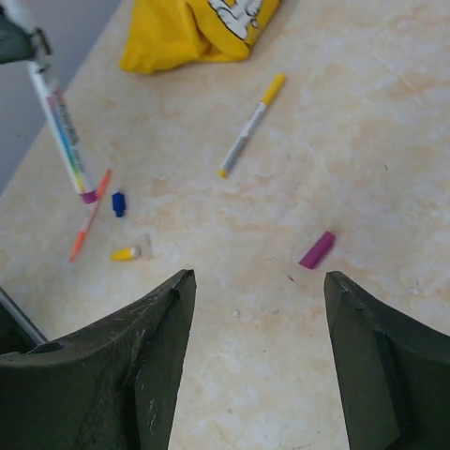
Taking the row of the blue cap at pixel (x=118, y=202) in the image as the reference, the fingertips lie below it.
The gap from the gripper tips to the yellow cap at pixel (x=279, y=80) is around 344 millimeters.
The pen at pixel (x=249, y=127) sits 427 millimeters from the camera.
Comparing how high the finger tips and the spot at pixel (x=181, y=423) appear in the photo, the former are higher.
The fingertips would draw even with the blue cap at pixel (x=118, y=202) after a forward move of 254 millimeters.
